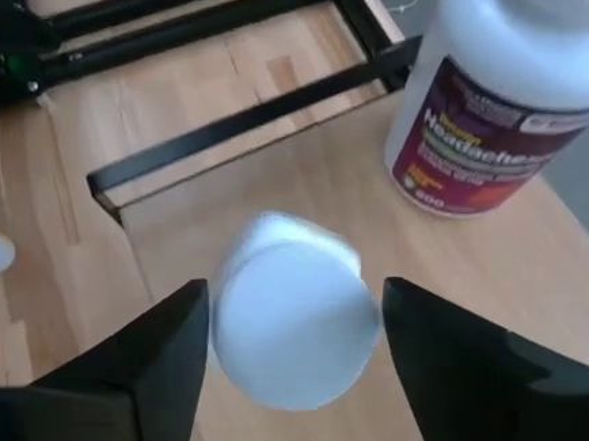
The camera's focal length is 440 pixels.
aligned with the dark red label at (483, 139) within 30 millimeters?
No.
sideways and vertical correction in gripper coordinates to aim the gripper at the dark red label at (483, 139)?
Move 61 millimeters right and 31 millimeters up.
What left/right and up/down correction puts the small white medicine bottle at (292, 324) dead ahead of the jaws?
Move 3 millimeters left and 2 millimeters down.
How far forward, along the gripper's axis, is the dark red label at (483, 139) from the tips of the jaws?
Something like 43 millimeters.
